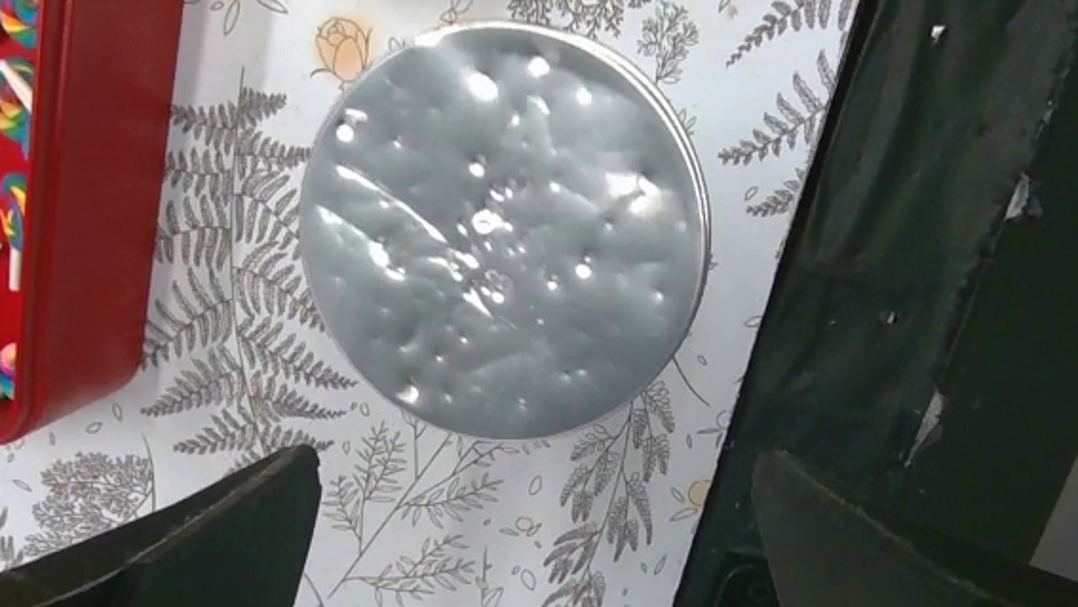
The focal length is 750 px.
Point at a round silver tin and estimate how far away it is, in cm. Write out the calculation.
Position in the image: (504, 215)
Opposite edges: (504, 23), (504, 438)
Apparent size = 438 - 23 = 415 px
True size ~ 8.1 cm
Distance = focal length * true size / apparent size = 750 * 8.1 / 415 = 14.6 cm
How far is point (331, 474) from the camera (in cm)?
28.0
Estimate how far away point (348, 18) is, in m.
0.235
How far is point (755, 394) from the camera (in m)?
0.263
